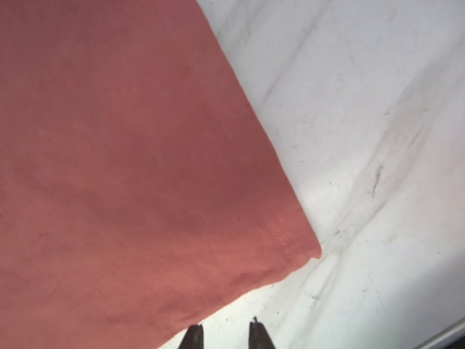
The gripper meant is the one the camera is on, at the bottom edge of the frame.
sideways offset the red cloth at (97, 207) vs gripper -> 82 mm to the left, more or less.
The gripper should point straight at the marble. How far must it move in each in-plane direction? -> Translate 117 mm to the right and 79 mm up.
How far is the marble beyond where the jaws currently end, along the gripper axis? -> Around 108 mm to go.
I'd like to know the vertical offset, gripper frame, from my fingers' line to the red cloth. -> Should be 20 mm up.
What is the depth gap between the gripper fingertips and the red cloth, along the approach direction only? -> About 70 mm, forward only.
